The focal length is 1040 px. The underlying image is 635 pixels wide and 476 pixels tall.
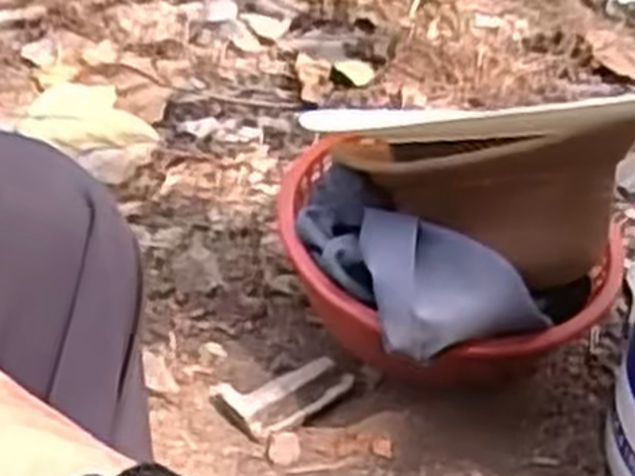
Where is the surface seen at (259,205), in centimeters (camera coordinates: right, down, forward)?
(-6.6, -3.6, 121.5)

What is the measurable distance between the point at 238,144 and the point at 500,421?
506 mm

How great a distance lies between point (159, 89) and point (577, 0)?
73.5 centimetres

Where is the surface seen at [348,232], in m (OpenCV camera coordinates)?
(0.029, -0.004, 0.958)

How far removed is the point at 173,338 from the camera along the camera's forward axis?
104.4 cm

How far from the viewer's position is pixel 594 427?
0.979 metres

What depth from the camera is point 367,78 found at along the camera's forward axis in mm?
1424

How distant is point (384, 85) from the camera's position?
4.646 ft

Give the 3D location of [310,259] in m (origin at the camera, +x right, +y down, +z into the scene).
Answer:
(-0.005, 0.020, 0.938)

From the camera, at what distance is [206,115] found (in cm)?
132.8

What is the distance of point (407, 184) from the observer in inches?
36.10

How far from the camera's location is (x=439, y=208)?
915 mm

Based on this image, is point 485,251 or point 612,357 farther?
point 612,357

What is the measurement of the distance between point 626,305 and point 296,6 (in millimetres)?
693

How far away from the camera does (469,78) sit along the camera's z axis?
1406mm

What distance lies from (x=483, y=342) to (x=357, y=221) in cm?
16.6

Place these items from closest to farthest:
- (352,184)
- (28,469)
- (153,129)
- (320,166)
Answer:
1. (28,469)
2. (352,184)
3. (320,166)
4. (153,129)

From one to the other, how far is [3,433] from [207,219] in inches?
34.82

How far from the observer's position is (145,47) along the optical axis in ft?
4.677

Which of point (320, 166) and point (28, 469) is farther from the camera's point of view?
point (320, 166)

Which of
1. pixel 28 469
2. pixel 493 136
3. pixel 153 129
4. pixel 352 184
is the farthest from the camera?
pixel 153 129

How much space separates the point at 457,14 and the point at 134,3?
0.485 m

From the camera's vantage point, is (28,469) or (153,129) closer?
(28,469)
